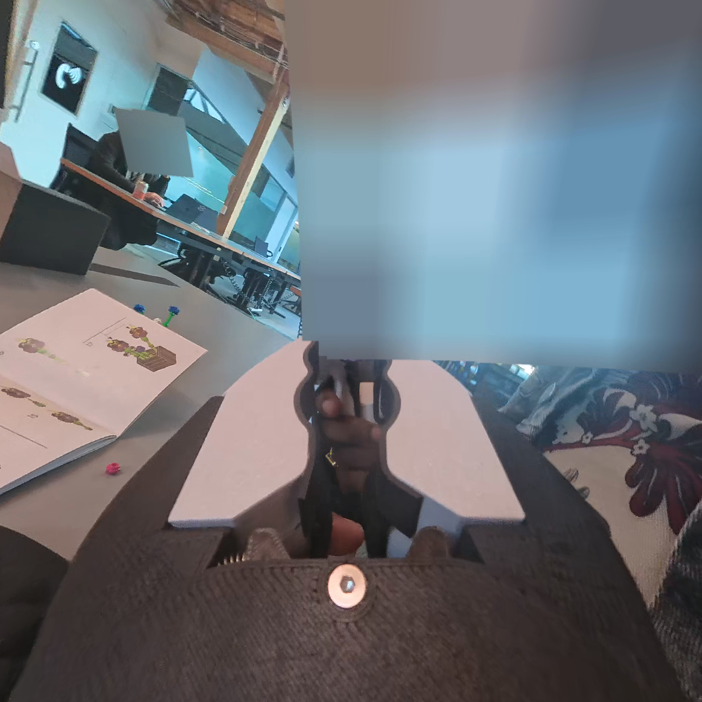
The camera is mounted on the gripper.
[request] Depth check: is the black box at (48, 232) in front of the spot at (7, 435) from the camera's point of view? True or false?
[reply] false
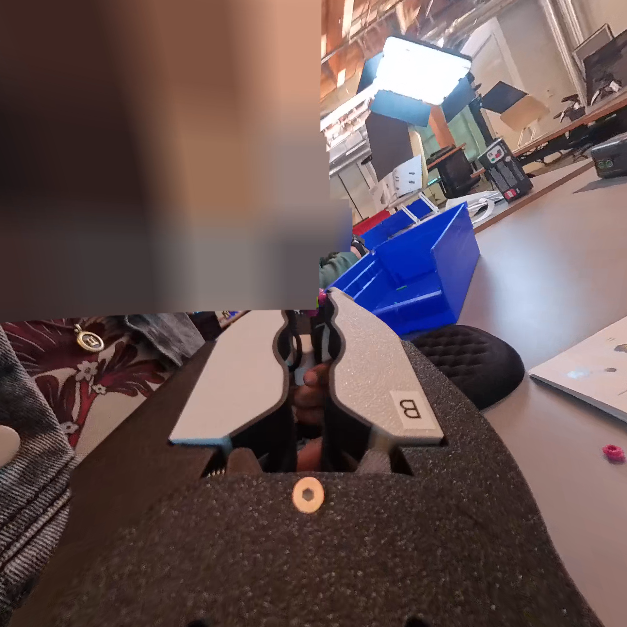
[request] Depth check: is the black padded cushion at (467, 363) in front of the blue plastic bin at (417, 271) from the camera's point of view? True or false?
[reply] true
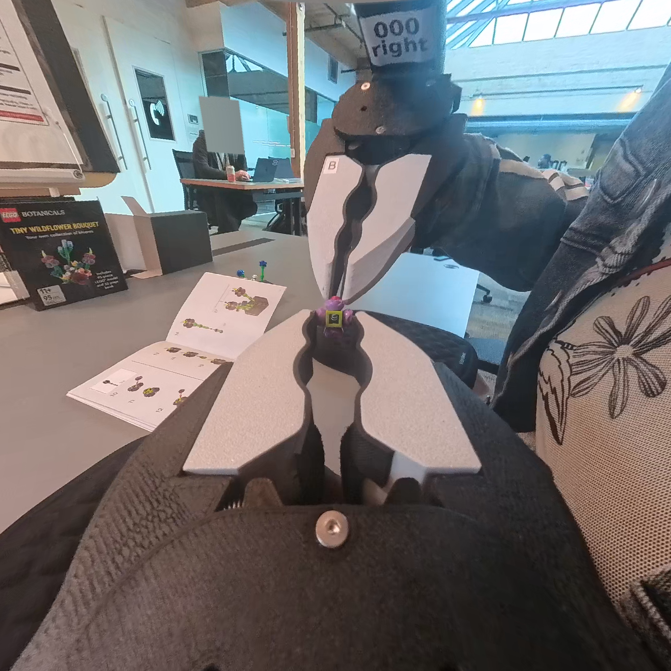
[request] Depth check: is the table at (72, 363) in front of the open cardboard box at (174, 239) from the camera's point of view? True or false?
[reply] true
